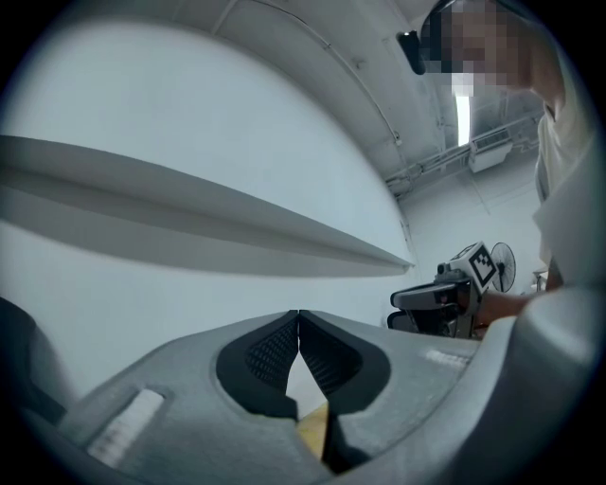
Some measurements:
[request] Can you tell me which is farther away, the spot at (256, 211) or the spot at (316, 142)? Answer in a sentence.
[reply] Of the spot at (256, 211) and the spot at (316, 142), the more remote from the camera is the spot at (316, 142).
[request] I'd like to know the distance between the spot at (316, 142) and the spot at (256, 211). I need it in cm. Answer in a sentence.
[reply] From the spot at (316, 142) to the spot at (256, 211) it is 59.3 cm.
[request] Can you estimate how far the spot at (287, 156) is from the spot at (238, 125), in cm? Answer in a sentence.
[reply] In the real scene, the spot at (238, 125) and the spot at (287, 156) are separated by 18.9 cm, point to point.
